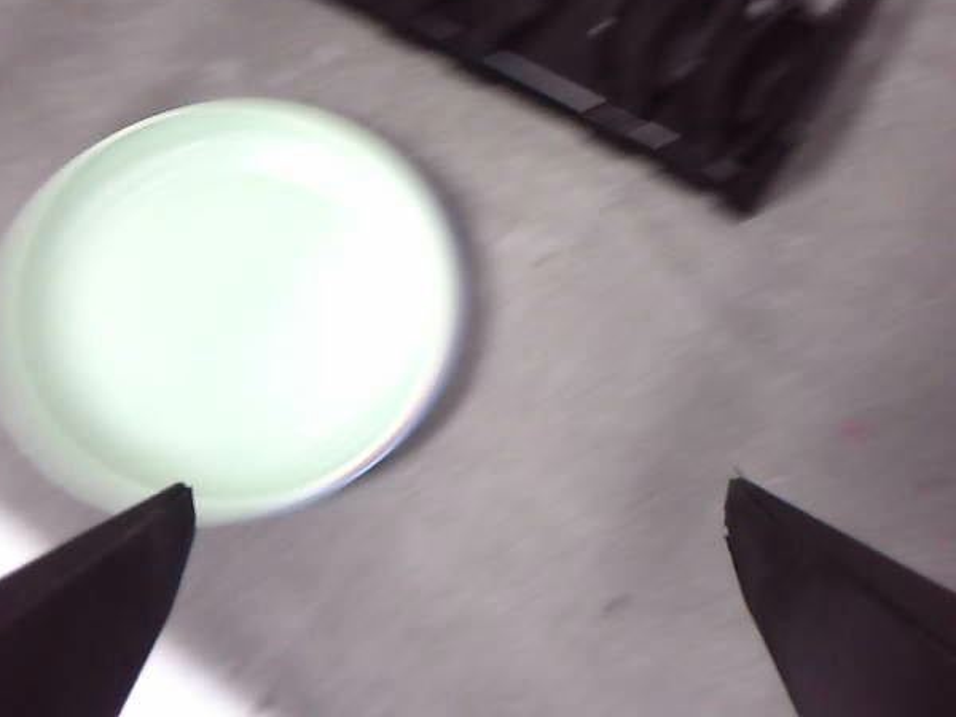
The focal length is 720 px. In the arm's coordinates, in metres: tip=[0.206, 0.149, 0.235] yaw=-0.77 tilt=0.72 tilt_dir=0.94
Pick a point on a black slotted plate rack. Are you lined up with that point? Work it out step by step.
Black slotted plate rack: pixel (607, 48)
Spot straight below the gripper: (513, 555)
Offset right in the picture ≈ 0.054 m
Offset up in the picture ≈ 0.249 m
Picture right, in the arm's axes = (cos(yaw), sin(yaw)) = (cos(-0.77), sin(-0.77)) = (0.718, -0.696)
Picture up, in the arm's axes = (-sin(yaw), cos(yaw)) = (0.696, 0.718)
Move = offset right * picture right + offset up * picture up = 0.054 * (0.718, -0.696) + 0.249 * (0.696, 0.718) = (0.212, 0.141) m
New position = tip + move = (0.206, 0.149) + (0.212, 0.141) = (0.418, 0.290) m
Distance to move = sqrt(0.212^2 + 0.141^2) = 0.255 m
Lined up (within 0.02 m)? 0.255 >= 0.02, so no
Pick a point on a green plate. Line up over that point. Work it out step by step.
Green plate: pixel (231, 305)
Spot straight below the gripper: (513, 555)
Offset right in the picture ≈ -0.138 m
Offset up in the picture ≈ 0.120 m
Picture right, in the arm's axes = (cos(yaw), sin(yaw)) = (cos(-0.77), sin(-0.77)) = (0.718, -0.696)
Picture up, in the arm's axes = (-sin(yaw), cos(yaw)) = (0.696, 0.718)
Move = offset right * picture right + offset up * picture up = -0.138 * (0.718, -0.696) + 0.120 * (0.696, 0.718) = (-0.016, 0.182) m
New position = tip + move = (0.206, 0.149) + (-0.016, 0.182) = (0.190, 0.331) m
Distance to move = sqrt((-0.016)^2 + 0.182^2) = 0.183 m
Lined up already (within 0.02 m)? 0.183 >= 0.02, so no
